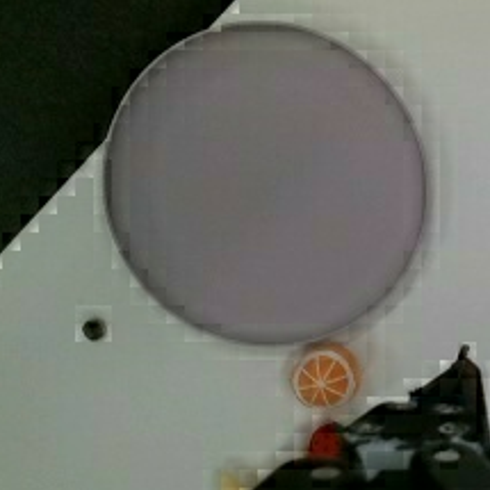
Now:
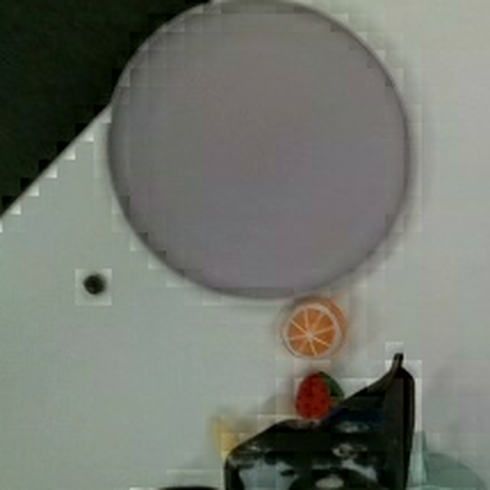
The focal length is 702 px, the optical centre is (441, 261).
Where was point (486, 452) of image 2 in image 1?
hidden
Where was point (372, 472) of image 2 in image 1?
on the gripper
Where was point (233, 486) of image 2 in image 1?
on the gripper
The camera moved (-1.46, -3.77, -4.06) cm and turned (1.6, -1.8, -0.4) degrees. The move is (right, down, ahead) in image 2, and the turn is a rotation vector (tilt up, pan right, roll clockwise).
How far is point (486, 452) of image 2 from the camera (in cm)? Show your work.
Match in image 1: hidden, so can't triangulate
Estimated depth ≈ 57.5 cm
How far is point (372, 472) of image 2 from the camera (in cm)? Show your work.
Match in image 1: it moves with the camera, so can't triangulate
Estimated depth ≈ 10.9 cm
